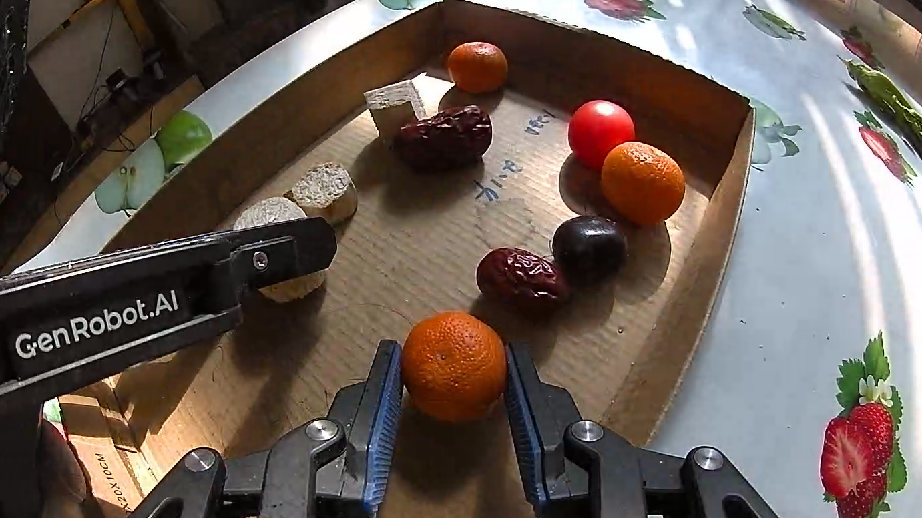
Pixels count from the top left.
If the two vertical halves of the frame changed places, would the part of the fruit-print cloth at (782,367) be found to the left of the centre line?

Yes

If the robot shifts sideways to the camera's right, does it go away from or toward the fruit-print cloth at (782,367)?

Toward

